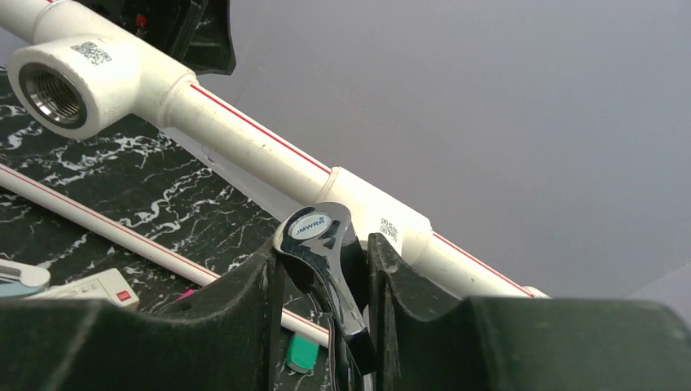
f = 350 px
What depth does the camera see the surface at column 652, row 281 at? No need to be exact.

roughly 24 inches

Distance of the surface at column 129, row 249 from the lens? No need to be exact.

roughly 20 inches

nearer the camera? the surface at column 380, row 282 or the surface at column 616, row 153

the surface at column 380, row 282

